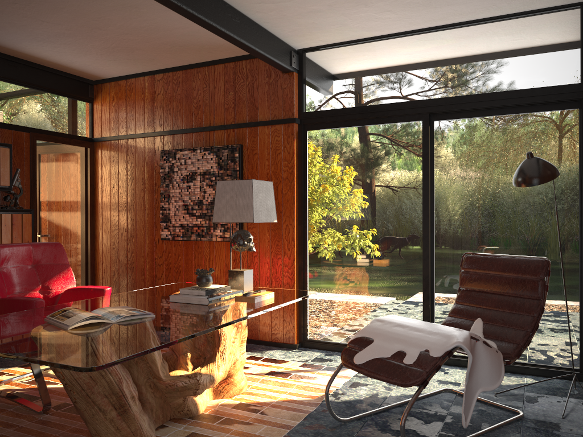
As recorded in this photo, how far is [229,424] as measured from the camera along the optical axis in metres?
2.73

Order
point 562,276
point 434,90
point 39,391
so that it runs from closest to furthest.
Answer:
point 39,391 < point 562,276 < point 434,90

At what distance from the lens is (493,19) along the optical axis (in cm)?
367

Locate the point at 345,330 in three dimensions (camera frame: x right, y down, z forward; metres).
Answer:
(0.45, 0.93, 4.19)

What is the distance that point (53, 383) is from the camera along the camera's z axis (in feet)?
11.2

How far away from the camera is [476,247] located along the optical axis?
378 cm

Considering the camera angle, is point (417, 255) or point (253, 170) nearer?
point (417, 255)

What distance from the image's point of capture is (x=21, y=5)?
136 inches

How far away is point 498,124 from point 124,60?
3281 millimetres

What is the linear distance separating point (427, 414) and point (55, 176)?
177 inches

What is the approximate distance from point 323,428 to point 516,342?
1.18m

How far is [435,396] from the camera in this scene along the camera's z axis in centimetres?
315

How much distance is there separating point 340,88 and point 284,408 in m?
2.57

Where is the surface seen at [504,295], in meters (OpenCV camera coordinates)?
(1.31, 0.48, 3.11)

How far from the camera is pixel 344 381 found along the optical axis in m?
3.44

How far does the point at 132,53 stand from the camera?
176 inches

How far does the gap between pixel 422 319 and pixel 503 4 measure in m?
2.34

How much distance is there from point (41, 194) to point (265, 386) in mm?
3611

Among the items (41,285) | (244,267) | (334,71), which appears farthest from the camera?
(244,267)

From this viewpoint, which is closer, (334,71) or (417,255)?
(417,255)

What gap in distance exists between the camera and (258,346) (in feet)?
14.5

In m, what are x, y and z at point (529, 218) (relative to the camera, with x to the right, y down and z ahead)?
(1.71, 0.00, 3.62)

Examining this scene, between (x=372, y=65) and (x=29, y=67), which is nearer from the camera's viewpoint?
(x=372, y=65)
